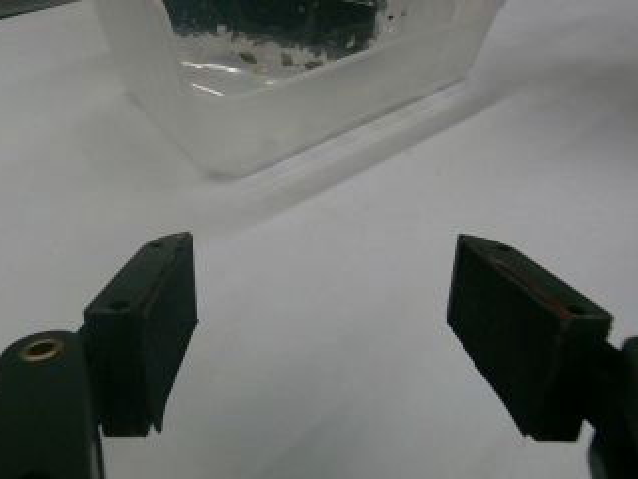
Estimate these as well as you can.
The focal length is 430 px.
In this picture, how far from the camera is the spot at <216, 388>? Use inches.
Roughly 6.0 in.
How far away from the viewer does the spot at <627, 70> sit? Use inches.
Roughly 13.7 in.
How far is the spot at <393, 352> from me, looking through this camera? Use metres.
It's 0.169 m away.
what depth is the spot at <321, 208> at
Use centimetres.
About 21.8 cm.
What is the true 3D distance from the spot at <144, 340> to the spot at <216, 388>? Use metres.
Somewhere around 0.092 m.
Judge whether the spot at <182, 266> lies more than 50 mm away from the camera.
yes
